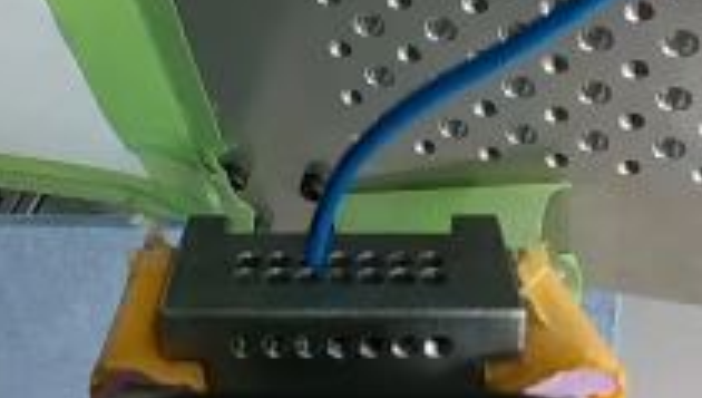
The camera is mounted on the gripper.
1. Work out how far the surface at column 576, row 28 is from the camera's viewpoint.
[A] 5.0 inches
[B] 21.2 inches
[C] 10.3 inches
C
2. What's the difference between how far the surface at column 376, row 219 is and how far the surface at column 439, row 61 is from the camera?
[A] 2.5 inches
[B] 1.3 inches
A
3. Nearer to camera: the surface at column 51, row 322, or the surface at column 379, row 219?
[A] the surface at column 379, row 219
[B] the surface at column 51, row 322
A
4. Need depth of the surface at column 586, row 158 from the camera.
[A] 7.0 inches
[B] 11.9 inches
B
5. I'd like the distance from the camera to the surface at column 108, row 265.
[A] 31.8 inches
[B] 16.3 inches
B
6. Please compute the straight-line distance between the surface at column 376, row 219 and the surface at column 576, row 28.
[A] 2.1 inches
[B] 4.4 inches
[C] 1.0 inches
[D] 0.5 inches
B
